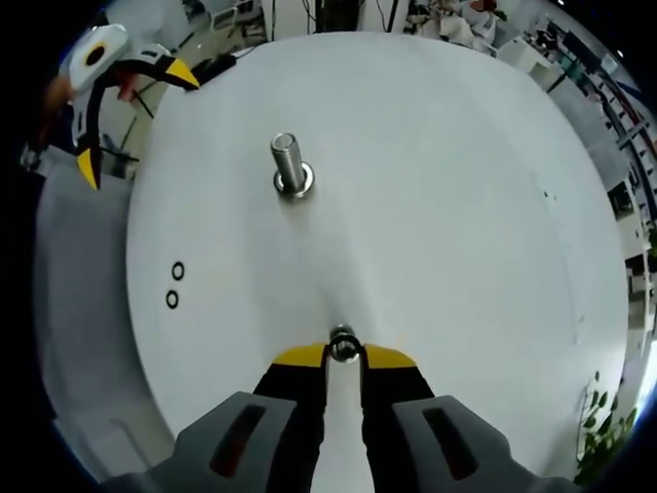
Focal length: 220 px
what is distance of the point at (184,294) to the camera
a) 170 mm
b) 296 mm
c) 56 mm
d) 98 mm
a)
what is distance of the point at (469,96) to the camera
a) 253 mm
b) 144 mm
a)
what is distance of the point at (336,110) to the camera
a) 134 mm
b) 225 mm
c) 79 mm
b)
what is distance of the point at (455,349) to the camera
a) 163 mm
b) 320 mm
a)
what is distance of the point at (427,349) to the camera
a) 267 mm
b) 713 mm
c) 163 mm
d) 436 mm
c)
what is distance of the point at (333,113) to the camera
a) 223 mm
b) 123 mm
a)
